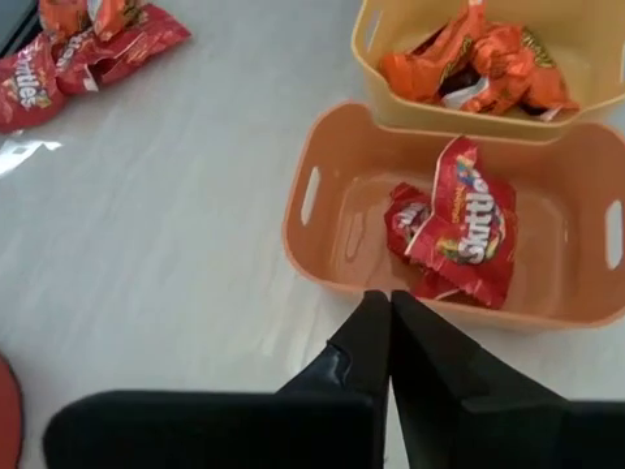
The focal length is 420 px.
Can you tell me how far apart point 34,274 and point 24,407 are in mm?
85

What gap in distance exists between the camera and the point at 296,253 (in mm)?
198

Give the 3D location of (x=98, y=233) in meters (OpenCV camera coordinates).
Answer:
(-0.145, 0.000, 0.293)

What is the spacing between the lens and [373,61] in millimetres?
260

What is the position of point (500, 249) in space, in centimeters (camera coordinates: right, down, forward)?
(9.4, 0.7, 20.4)

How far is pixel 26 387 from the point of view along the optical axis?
257 mm

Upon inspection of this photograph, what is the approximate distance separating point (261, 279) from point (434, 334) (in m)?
0.187

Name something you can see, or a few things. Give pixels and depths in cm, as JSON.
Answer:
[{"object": "yellow tray", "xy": [379, 38], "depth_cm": 27.1}, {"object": "orange tray", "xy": [332, 223], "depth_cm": 24.7}]

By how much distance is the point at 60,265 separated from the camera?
0.946 feet

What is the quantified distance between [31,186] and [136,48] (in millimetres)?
133

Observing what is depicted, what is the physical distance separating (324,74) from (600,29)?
0.178 metres

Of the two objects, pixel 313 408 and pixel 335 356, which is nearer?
pixel 313 408

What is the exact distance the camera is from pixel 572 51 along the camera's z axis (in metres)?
0.266

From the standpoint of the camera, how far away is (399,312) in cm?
8.8

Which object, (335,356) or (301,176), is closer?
(335,356)

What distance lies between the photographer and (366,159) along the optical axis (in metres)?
0.252

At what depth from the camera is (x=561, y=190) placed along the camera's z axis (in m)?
0.227

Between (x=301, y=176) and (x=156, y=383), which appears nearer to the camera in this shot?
(x=301, y=176)
